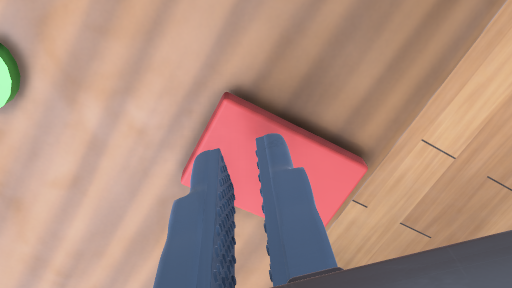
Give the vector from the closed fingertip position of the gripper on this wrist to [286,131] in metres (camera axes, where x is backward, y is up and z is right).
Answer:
(-0.029, 0.014, 0.019)

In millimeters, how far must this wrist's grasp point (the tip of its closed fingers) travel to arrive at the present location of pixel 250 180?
41

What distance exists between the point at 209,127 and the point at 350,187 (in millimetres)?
77

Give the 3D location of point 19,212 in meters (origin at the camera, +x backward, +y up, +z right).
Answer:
(-0.207, -0.036, -0.125)

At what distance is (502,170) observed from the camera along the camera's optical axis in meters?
1.171

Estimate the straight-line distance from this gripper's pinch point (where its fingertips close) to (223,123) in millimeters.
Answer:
32

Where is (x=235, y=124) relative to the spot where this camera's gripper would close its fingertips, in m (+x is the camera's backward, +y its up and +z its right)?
(-0.026, 0.017, -0.005)

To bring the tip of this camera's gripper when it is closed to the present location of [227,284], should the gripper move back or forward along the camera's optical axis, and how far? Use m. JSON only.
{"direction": "back", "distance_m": 0.049}

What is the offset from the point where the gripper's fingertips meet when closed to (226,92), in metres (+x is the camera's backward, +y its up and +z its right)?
(-0.029, 0.032, -0.009)

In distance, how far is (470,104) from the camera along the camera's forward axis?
3.514ft

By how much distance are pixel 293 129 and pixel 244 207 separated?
0.048m

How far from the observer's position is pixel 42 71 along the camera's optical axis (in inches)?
6.90

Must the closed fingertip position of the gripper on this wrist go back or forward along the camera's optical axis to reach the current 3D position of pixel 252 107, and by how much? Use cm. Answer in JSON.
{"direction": "forward", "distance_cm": 2.8}

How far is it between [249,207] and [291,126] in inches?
1.85

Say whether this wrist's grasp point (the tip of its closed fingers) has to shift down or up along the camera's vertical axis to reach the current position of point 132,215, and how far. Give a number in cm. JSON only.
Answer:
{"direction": "down", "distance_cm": 3.1}

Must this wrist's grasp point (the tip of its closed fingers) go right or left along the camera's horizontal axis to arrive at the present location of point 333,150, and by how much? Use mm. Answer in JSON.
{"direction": "right", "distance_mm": 42}

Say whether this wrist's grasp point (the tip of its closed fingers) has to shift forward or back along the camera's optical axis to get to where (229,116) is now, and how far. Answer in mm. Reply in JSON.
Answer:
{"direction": "forward", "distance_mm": 24}

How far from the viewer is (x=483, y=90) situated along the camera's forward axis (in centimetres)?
105.5

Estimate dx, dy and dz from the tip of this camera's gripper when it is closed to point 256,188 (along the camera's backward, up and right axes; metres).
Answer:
(-0.042, -0.014, 0.005)

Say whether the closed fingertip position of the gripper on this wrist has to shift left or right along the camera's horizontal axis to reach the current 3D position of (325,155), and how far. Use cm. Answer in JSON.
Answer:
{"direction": "right", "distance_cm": 3.8}
